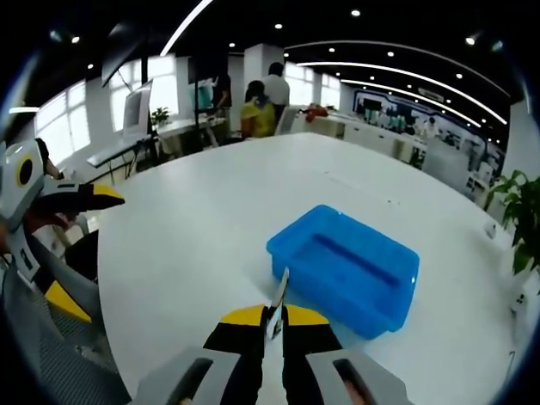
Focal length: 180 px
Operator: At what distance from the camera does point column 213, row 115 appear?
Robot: About 218.7 centimeters.
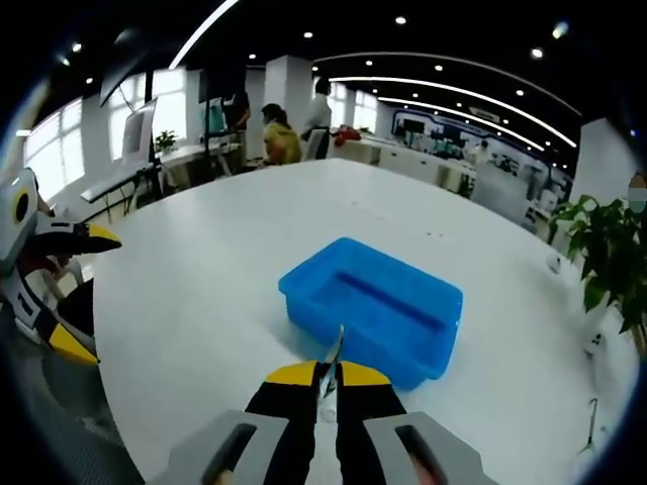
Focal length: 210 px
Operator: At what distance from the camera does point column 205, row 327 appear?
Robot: About 20.0 centimeters.
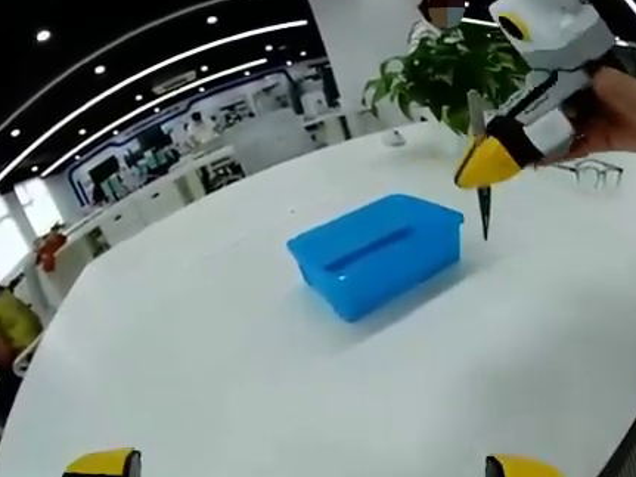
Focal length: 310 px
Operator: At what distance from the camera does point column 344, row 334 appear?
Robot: About 27.5 centimeters.
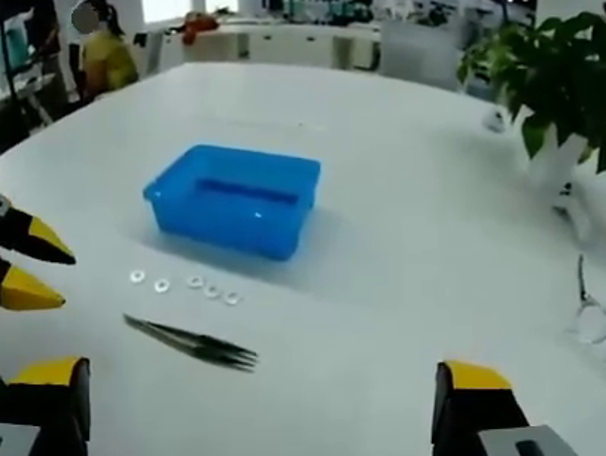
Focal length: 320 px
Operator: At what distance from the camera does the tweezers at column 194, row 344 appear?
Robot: About 22.9 centimeters.
